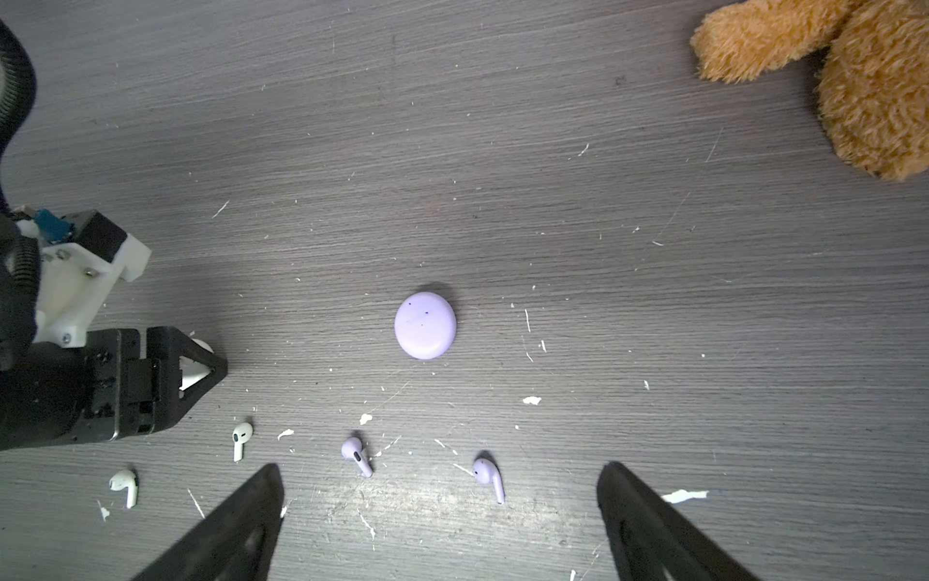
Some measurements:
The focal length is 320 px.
- Viewed from the camera, which direction does the white earbud at (124, 479) move if it trades places with the purple earbud at (485, 470): right or left?
- Right
- Is the left half of the image free of the white earbud at (124, 479)?
- No
